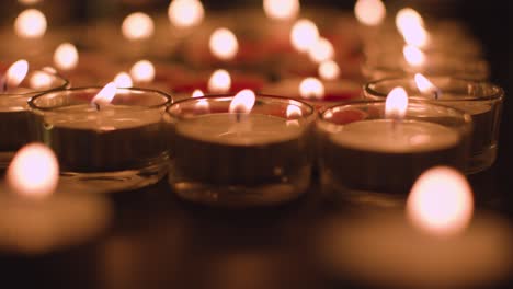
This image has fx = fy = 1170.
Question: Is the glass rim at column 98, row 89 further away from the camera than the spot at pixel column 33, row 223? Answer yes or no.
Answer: Yes.

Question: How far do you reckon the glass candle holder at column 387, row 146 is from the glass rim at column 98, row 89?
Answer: 114 millimeters or so.

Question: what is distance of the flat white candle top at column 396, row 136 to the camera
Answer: Depth: 365 millimeters.

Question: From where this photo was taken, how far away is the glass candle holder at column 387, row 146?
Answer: Its depth is about 353 millimeters.

